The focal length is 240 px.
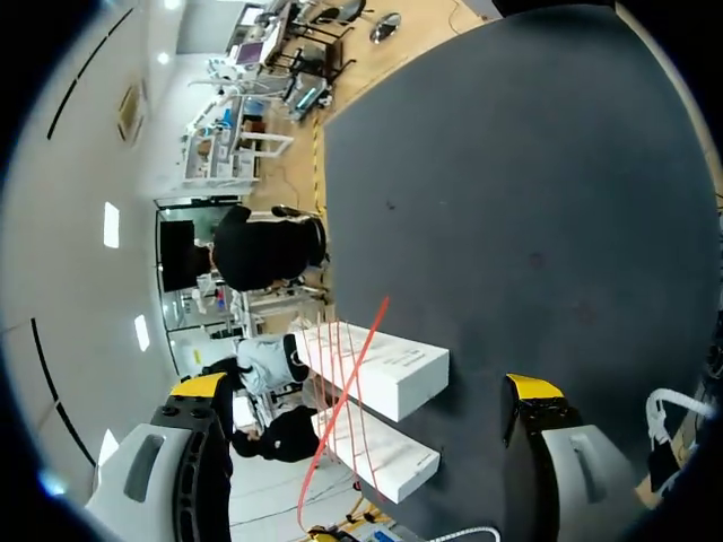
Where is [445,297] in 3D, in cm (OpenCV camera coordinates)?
(10.6, 2.9, 31.0)

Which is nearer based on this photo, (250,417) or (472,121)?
(472,121)

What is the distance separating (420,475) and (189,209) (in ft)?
20.270

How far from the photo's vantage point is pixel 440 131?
0.908 feet

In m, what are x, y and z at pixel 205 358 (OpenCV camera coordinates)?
(-3.982, 2.023, 4.601)

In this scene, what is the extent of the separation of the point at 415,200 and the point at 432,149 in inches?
3.16

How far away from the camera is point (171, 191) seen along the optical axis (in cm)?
313.4

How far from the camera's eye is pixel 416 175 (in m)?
0.321

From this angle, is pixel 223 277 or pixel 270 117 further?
pixel 270 117

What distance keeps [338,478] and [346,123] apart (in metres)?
3.117

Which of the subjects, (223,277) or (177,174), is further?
(177,174)

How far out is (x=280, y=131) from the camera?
285.1cm

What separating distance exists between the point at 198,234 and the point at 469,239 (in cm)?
599.7

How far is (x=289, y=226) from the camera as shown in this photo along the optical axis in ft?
4.727

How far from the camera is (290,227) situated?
56.72 inches

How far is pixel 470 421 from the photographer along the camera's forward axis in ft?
0.934

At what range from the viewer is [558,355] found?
19.1 cm
